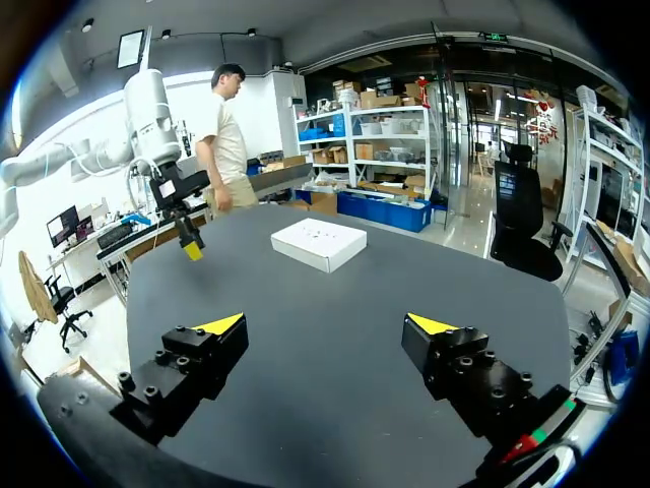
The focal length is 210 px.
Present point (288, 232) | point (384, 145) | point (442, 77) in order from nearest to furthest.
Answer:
point (288, 232) → point (442, 77) → point (384, 145)

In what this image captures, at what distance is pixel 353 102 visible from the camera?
8.553 feet

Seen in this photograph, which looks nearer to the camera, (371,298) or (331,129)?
(371,298)

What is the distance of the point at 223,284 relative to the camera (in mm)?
427

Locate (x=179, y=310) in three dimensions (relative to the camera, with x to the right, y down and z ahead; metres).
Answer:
(-0.303, 0.135, 0.347)

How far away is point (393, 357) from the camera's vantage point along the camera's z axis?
0.795 feet

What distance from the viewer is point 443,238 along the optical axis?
6.803 ft

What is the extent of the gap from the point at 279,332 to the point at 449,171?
246.9cm

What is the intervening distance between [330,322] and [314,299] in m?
0.064

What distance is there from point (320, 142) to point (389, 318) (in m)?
3.794

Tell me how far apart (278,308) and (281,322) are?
3.6 cm

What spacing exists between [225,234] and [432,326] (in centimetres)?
73.7

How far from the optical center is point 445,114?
1718 millimetres

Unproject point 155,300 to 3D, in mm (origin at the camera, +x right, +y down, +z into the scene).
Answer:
(-405, 132, 372)

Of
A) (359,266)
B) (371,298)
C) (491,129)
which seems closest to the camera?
(371,298)

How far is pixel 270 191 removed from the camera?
2323mm

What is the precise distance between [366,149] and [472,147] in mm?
3491

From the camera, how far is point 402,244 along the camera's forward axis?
1.662ft

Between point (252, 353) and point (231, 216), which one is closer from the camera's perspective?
point (252, 353)

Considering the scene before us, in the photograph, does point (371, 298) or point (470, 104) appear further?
point (470, 104)

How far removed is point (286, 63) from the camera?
276.4 cm

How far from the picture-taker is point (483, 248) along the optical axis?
1.790 m

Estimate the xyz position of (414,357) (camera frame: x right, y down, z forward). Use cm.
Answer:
(4.3, 5.6, 8.9)
